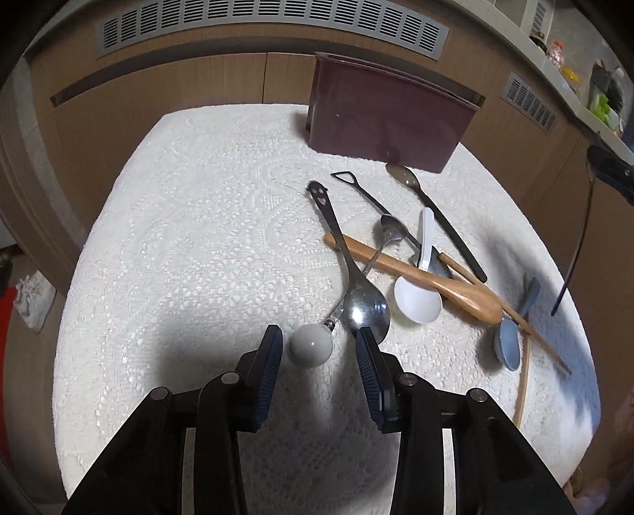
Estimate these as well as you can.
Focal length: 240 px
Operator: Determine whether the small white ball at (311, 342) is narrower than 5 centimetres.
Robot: yes
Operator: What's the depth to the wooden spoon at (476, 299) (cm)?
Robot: about 14.1 centimetres
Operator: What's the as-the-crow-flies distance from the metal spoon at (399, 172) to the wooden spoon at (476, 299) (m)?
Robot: about 0.163 metres
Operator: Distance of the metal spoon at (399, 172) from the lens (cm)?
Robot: about 24.2 centimetres
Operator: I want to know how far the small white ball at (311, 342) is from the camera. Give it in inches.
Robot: about 4.4 inches
